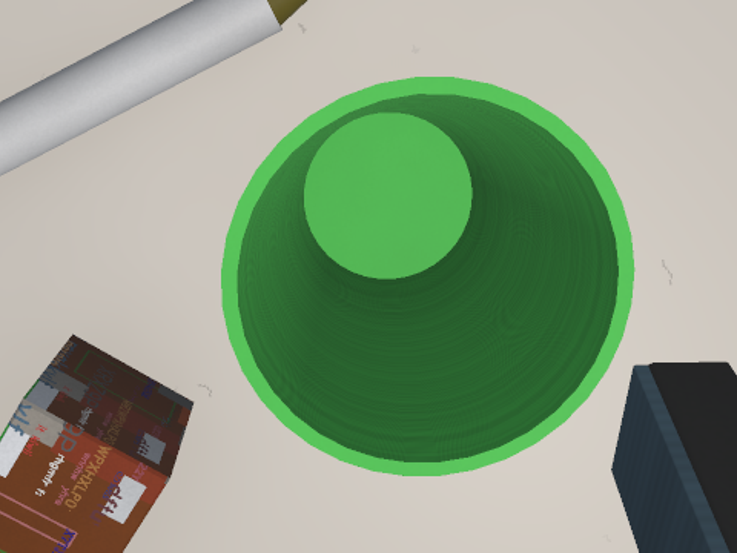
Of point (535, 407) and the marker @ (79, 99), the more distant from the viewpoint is the marker @ (79, 99).
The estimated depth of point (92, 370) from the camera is 263 mm.
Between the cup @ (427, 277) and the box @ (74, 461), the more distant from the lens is the cup.
